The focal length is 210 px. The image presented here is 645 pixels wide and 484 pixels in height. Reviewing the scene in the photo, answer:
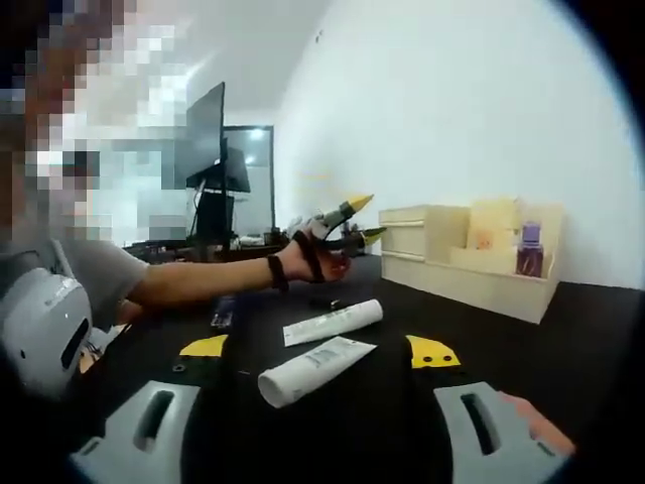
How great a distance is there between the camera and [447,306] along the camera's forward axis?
253 mm

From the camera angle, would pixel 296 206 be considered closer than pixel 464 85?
No

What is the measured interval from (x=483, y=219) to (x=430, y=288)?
172 millimetres

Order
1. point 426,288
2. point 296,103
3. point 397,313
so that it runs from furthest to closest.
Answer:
1. point 296,103
2. point 426,288
3. point 397,313

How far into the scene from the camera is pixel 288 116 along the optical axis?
5.973 ft

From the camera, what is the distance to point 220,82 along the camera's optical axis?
1.633 m

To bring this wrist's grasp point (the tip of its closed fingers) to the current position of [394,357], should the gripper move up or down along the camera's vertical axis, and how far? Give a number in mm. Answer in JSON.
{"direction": "down", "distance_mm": 48}

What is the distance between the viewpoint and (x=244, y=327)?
24.2 cm

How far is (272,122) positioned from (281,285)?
268.7 centimetres

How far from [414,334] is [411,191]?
20.00 inches

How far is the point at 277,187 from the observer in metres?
2.383

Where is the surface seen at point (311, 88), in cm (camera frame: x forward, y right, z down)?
(125.3, -6.2, -110.7)

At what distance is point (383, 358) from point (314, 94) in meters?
1.539

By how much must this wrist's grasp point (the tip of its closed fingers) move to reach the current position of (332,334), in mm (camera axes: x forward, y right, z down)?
(86, 1, 43)

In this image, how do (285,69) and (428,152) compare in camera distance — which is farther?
(285,69)

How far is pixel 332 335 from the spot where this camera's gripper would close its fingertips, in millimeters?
97

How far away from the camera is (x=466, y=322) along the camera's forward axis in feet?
0.642

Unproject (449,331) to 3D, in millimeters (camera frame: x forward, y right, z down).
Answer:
(186, 140, 97)

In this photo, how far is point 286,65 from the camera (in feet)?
5.103

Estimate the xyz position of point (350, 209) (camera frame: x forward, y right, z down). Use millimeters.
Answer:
(378, 53, -58)

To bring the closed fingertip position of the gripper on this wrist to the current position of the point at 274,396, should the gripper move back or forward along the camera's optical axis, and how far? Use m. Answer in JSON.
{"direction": "back", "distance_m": 0.019}

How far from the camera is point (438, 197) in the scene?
0.504 meters

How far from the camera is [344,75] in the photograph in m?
0.859

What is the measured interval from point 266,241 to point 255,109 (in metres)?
1.891

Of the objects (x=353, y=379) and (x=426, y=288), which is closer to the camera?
(x=353, y=379)

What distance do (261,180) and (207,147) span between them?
1.948 meters

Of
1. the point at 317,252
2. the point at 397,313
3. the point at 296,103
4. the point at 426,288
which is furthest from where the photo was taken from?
the point at 296,103
